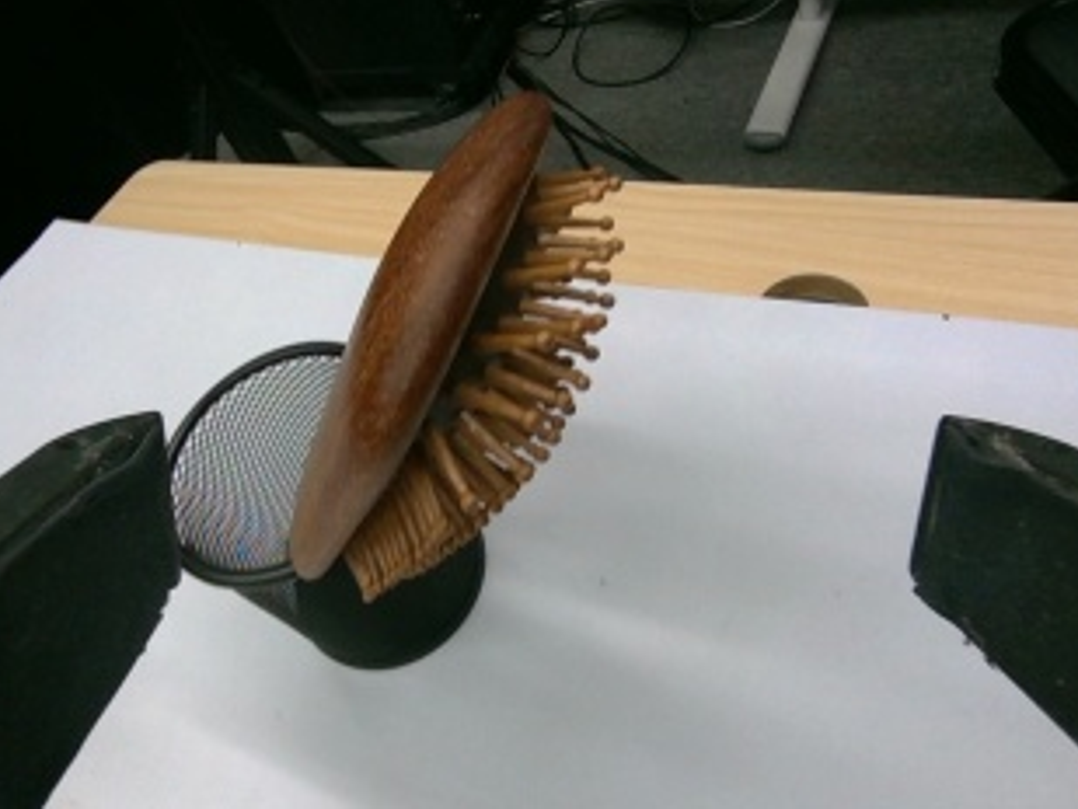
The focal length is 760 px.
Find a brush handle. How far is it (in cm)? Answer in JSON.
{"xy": [434, 266], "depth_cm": 11.4}
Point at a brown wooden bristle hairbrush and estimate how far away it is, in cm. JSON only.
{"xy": [427, 353], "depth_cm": 11.5}
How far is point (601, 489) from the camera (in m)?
0.309
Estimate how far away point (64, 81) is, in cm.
138.2
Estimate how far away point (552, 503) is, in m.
0.312
